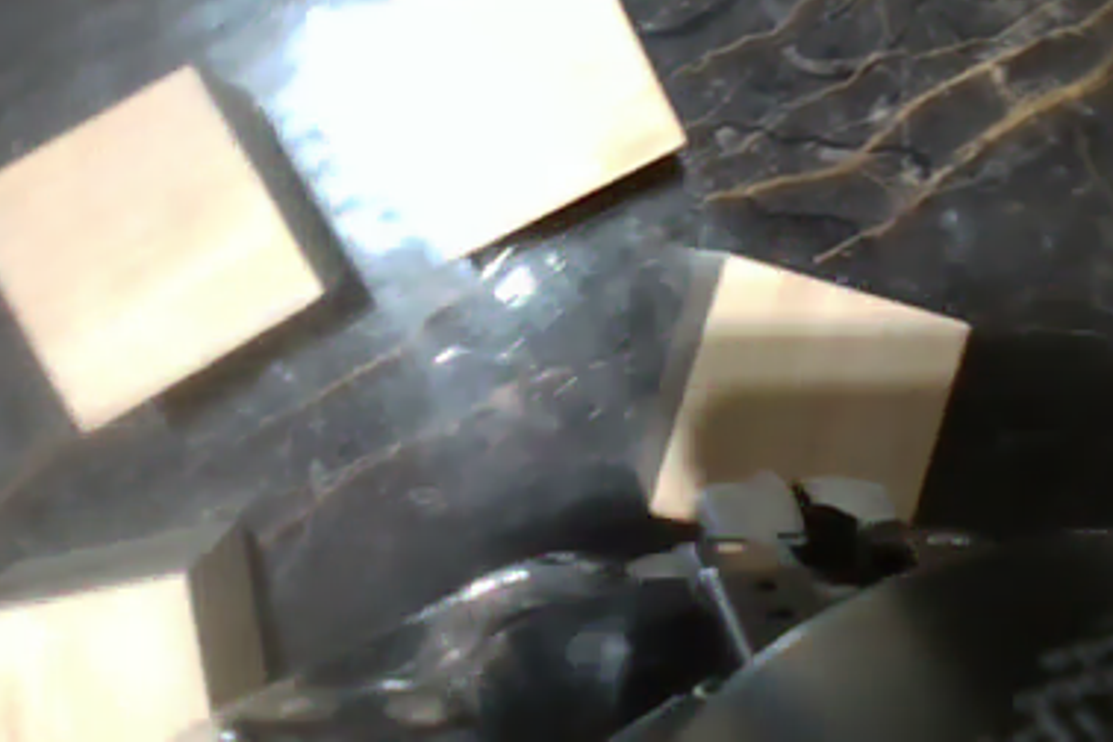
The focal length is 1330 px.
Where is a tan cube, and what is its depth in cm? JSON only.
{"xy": [151, 239], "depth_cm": 22.8}
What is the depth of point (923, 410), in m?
0.230
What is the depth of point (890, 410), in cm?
23.0
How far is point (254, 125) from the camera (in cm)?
25.6
